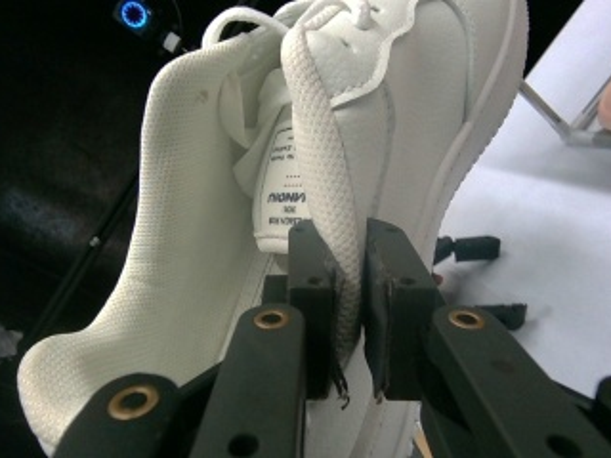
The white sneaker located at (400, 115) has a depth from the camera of 0.123m.
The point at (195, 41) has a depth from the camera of 1.016m.
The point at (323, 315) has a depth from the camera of 0.079m.
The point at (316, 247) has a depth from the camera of 0.093m.
